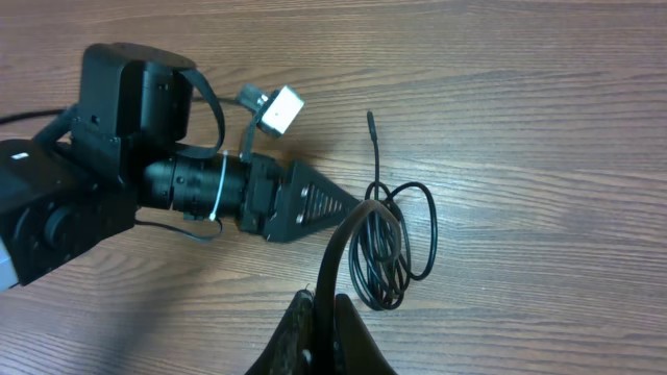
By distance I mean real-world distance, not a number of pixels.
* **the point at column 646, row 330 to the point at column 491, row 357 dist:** 152 millimeters
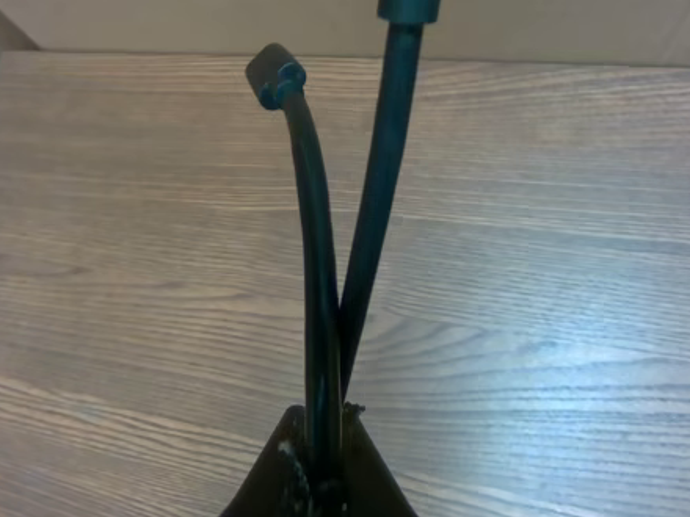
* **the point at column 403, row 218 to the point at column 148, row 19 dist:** 342 millimeters
